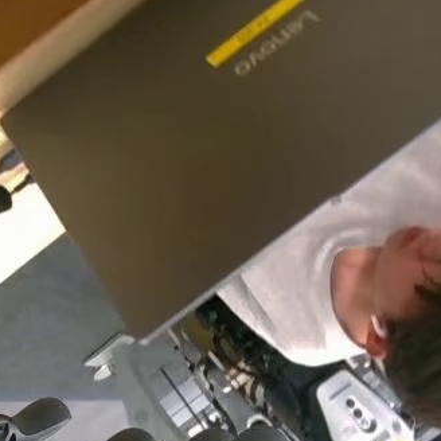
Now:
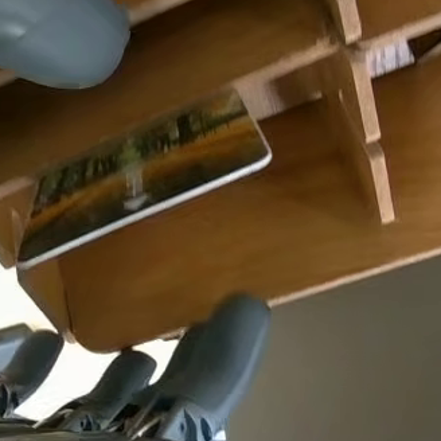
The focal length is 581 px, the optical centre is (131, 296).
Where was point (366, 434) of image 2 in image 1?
[157, 179]
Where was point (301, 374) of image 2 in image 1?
[103, 162]
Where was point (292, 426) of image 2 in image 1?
[107, 197]
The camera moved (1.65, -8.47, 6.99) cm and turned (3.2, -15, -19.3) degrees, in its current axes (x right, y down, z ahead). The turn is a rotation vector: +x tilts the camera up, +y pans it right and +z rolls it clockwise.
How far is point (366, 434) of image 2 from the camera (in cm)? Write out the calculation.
Same point in image 1: (157, 179)
Lens distortion: small
Corrected for the turn = (157, 179) rotated by (-3.2, 15, 19.3) degrees = (345, 249)
Parallax in y = 249 - 434 = -185 px
Pixels from centre = 249 - 296 = -47 px
Depth = (focal length · move down - pixels from centre · move ahead) / parallax = (581 · (-8.47) - (-47) · 6.99) / (-185) = (-4921.07 - (-328.53)) / (-185) = -4592.54 / (-185) = 24.8 cm
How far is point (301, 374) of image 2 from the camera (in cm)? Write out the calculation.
Same point in image 1: (103, 162)
Lens distortion: small
Corrected for the turn = (103, 162) rotated by (-3.2, 15, 19.3) degrees = (296, 216)
Parallax in y = 216 - 374 = -158 px
Pixels from centre = 216 - 296 = -80 px
Depth = (focal length · move down - pixels from centre · move ahead) / parallax = (581 · (-8.47) - (-80) · 6.99) / (-158) = (-4921.07 - (-559.2)) / (-158) = -4361.87 / (-158) = 27.6 cm
